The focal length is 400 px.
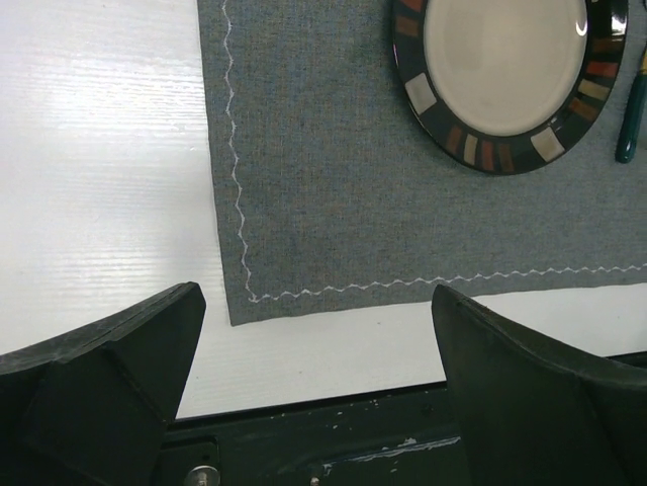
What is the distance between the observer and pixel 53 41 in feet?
0.823

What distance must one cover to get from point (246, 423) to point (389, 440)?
0.491 ft

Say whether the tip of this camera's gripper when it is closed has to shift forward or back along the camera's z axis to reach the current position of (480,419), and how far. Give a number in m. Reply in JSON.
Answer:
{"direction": "back", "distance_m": 0.048}

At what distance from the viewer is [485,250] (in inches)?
15.02

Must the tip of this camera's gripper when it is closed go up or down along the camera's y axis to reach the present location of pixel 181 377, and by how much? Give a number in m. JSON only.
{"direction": "down", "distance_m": 0.027}

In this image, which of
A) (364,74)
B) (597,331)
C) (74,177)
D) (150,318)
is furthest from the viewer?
(597,331)

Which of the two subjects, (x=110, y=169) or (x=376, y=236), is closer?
(x=110, y=169)

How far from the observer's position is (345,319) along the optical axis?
0.355m

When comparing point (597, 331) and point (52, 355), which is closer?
point (52, 355)

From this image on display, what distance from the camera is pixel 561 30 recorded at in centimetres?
34.2

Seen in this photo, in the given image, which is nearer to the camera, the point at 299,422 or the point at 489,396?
the point at 489,396

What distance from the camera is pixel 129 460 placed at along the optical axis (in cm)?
9.9

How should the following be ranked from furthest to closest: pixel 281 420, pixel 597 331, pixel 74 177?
pixel 597 331 > pixel 281 420 > pixel 74 177

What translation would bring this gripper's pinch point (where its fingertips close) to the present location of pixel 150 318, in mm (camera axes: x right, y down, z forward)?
(-44, 3, -42)

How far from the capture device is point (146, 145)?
27.9 cm

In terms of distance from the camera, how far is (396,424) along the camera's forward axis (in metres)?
0.398

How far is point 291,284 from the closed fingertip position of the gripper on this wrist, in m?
0.186

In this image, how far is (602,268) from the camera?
43.1 centimetres

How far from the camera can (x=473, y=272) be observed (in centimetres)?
38.3

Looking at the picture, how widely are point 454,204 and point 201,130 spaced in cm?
22.4

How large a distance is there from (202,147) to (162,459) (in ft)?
0.851

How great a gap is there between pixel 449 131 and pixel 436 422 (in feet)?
0.961

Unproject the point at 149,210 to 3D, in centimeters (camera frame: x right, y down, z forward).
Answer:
(-13.1, -2.7, 28.9)

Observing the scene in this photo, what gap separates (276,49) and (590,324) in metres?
0.439

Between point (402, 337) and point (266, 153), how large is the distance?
211 mm

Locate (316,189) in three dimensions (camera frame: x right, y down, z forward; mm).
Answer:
(-9, -46, 321)

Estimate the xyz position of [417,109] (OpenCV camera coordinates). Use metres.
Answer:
(0.069, -0.105, 0.304)
